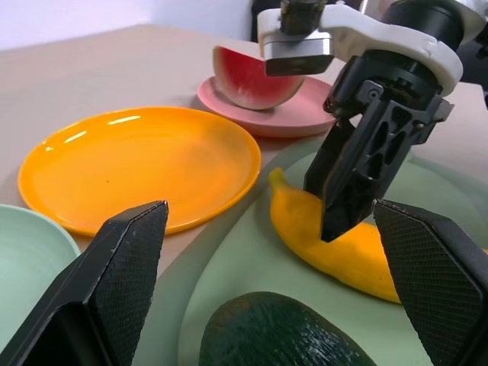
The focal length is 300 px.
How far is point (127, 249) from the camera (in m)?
0.071
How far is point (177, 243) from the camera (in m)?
0.207
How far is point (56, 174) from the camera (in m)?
0.257
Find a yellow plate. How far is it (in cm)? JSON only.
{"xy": [137, 164], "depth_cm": 28.4}
